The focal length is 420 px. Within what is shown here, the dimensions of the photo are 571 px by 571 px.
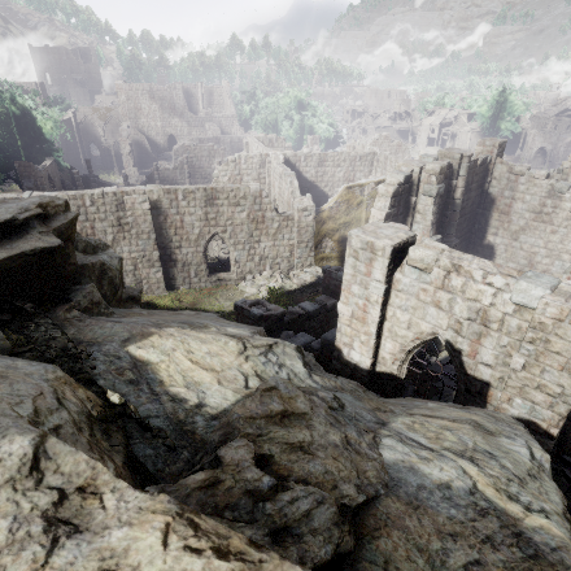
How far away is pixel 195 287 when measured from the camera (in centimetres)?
2817

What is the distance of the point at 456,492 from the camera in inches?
170

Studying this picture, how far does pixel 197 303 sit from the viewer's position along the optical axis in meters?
26.0

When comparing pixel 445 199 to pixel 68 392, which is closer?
pixel 68 392

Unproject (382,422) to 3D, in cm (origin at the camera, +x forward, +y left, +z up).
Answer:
(565, -138, -196)

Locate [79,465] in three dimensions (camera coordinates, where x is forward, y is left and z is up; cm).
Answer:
(228, 115, -101)

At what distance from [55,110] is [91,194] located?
24.0 metres

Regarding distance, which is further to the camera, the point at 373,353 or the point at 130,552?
the point at 373,353

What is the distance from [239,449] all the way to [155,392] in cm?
254

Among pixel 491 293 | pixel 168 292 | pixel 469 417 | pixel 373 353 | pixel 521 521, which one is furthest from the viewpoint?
pixel 168 292

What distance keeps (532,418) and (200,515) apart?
29.3 feet

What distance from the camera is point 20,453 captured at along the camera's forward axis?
2.19 meters

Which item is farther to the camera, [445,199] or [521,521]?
[445,199]

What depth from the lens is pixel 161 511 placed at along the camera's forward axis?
2.06 metres

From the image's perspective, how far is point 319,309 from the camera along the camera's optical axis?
692 inches

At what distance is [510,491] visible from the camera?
4.37m

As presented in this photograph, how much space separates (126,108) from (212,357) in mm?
81408

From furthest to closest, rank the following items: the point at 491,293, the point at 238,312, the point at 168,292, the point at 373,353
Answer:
1. the point at 168,292
2. the point at 238,312
3. the point at 373,353
4. the point at 491,293

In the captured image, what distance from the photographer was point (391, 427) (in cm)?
550

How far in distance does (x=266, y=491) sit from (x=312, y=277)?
25263 millimetres

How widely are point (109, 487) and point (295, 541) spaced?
1.92 metres

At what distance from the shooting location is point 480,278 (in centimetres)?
890

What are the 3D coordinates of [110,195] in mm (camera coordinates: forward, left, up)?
(24658, 9783, 4920)
